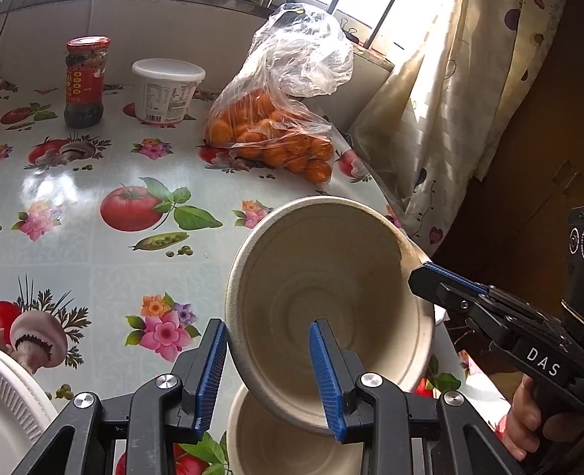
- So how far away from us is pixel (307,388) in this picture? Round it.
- 14 centimetres.
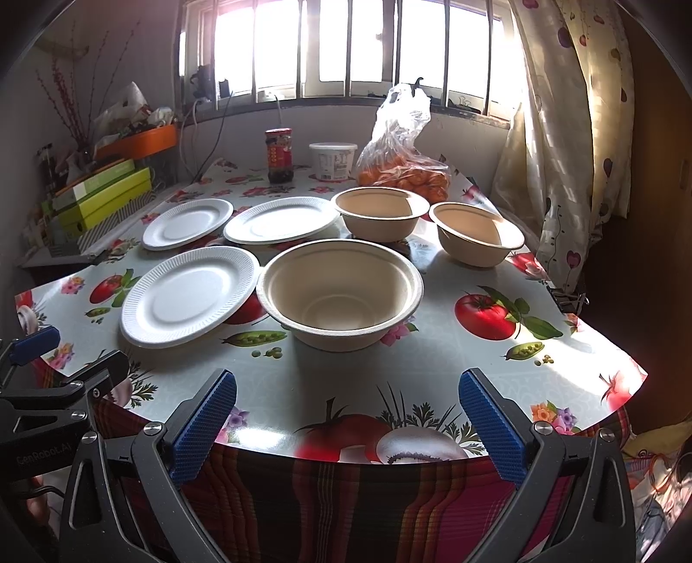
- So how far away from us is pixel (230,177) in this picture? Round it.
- 69 centimetres.
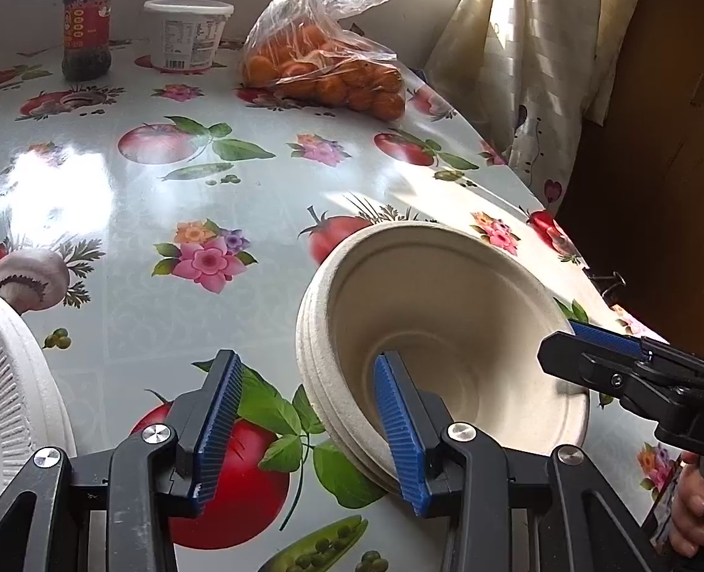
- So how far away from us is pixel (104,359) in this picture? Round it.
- 14 centimetres.
